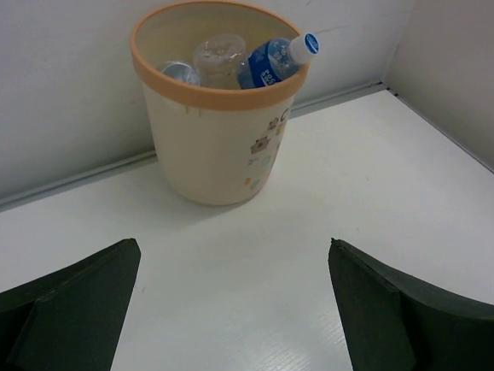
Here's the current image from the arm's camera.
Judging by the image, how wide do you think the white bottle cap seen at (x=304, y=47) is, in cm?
roughly 3.8 centimeters

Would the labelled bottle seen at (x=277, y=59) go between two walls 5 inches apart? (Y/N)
Y

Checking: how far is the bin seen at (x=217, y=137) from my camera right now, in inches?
roughly 17.4 inches

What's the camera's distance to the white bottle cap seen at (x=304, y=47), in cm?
roughly 39.3 centimeters

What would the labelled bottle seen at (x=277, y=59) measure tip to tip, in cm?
roughly 11.2 centimeters

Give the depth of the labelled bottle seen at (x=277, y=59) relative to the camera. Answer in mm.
roughly 416 millimeters

